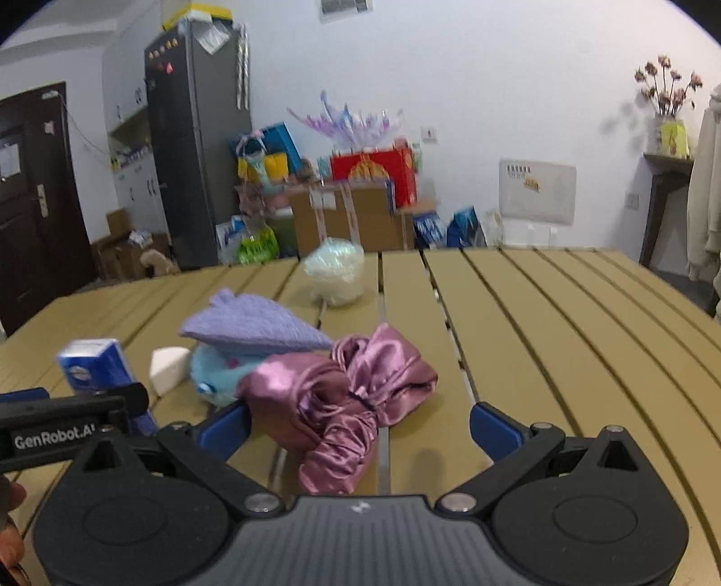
(1) Work out how far point (x=162, y=376) is from the camera's viewpoint.
a: 0.24 m
b: 0.36 m
c: 0.87 m
d: 0.56 m
Solution: a
(2) Work out how far point (x=432, y=66) is from the camera's viewpoint.
a: 2.95 m
b: 6.05 m
c: 1.44 m
Solution: c
(3) Work out how far point (x=280, y=220) is from the camera's viewpoint.
a: 2.74 m
b: 5.42 m
c: 1.95 m
d: 3.85 m
Solution: c
